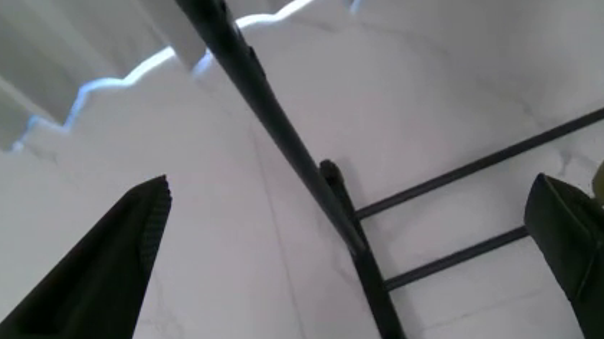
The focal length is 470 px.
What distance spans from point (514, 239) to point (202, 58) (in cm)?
81.4

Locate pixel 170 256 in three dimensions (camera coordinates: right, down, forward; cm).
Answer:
(-26.5, 17.7, 94.1)

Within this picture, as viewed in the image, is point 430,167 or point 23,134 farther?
point 23,134

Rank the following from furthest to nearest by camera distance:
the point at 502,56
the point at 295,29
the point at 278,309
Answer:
the point at 295,29 → the point at 502,56 → the point at 278,309

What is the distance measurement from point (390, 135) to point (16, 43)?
84.6cm

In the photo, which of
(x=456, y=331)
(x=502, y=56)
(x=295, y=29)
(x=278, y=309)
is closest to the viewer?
(x=456, y=331)

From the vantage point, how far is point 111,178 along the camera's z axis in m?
1.093

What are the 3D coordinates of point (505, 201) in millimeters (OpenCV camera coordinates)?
(351, 56, 795)

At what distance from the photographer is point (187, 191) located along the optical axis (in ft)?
3.318

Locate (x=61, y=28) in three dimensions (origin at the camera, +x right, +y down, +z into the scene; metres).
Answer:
(-0.539, -0.317, 1.078)

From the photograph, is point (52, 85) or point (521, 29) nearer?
point (521, 29)

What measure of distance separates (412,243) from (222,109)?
1.780 feet

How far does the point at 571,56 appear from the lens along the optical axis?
2.929 ft

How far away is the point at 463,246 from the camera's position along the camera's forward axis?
2.557 ft

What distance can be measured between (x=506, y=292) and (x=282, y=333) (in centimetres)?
38.0

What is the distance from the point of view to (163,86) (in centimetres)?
119.0

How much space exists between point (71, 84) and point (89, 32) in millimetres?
172

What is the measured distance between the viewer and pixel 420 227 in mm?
819

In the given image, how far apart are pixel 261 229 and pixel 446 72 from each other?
492 millimetres

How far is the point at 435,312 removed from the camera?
0.743 m

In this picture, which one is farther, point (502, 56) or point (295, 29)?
point (295, 29)

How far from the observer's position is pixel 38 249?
105.9 cm

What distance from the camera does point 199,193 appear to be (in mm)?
1000
